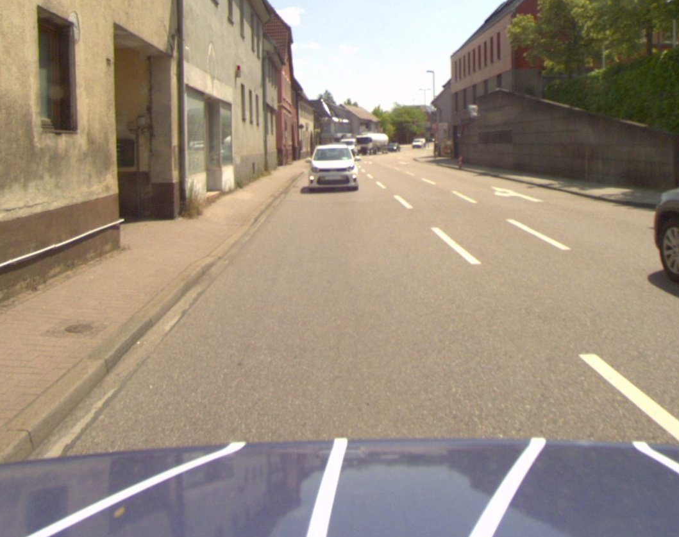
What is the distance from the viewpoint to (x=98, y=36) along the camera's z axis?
683 cm

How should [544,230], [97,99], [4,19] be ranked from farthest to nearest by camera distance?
1. [544,230]
2. [97,99]
3. [4,19]

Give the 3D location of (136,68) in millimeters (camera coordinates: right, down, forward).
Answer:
(-3737, -3665, 10250)

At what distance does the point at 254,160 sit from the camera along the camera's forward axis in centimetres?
2181

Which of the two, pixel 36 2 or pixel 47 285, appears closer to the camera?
pixel 36 2

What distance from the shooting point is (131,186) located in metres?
10.8

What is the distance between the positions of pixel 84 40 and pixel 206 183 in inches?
278

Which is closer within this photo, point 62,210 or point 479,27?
point 62,210

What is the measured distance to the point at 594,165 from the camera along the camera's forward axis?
19.8m

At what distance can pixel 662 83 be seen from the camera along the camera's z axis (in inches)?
743

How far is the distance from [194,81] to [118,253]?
5494 mm

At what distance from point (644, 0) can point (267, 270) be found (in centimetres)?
2002

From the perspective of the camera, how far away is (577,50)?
26498mm

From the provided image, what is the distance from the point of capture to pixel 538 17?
27548 millimetres

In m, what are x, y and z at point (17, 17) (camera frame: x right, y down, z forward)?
(-2.96, -2.29, 5.02)

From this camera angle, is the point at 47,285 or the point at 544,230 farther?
the point at 544,230

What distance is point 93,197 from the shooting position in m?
7.03

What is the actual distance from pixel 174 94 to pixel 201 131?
252cm

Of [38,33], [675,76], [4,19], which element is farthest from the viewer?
[675,76]

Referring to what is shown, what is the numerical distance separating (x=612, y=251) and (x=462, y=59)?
44431 millimetres

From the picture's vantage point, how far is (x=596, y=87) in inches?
953

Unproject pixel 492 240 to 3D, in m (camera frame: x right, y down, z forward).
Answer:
(2.46, -0.48, 9.42)

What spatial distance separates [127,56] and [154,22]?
1318 mm
